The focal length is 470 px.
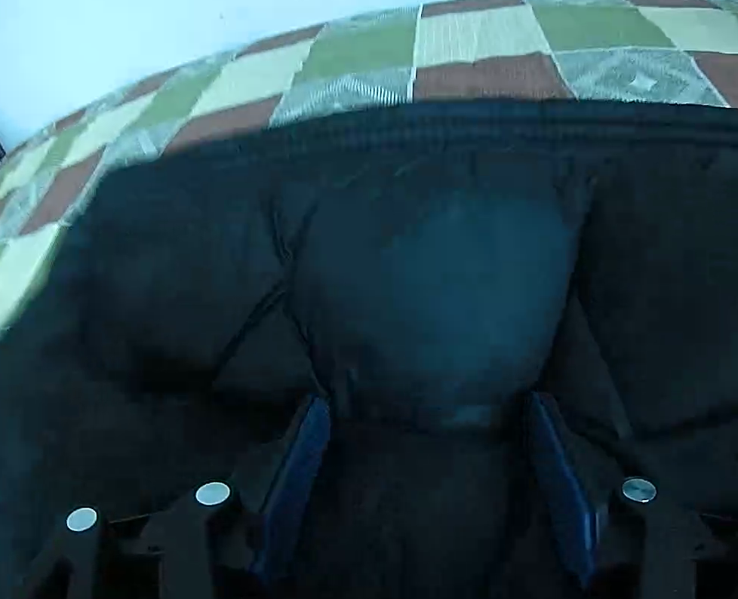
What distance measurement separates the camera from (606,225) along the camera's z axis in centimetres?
12.2

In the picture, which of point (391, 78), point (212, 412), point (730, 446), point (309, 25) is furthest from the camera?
point (309, 25)

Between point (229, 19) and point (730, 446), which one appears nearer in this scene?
point (730, 446)

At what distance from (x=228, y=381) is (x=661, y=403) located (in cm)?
11.0

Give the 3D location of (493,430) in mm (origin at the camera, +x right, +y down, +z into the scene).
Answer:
(28, 31, 102)

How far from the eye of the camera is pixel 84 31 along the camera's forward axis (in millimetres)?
486

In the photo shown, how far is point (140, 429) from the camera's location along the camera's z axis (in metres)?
0.12

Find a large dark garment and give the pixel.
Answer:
[445,270]

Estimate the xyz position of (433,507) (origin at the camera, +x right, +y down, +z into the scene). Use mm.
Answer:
(13, 45, 91)

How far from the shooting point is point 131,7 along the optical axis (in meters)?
0.46

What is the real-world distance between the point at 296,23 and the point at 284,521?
1.706ft

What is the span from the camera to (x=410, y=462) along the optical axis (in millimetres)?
100

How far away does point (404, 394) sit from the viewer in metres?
0.11

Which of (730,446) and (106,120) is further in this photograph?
(106,120)

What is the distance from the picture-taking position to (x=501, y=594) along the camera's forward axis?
0.07 metres

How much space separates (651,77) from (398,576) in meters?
0.29

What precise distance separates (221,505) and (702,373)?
0.350 feet

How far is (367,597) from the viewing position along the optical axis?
0.258 ft
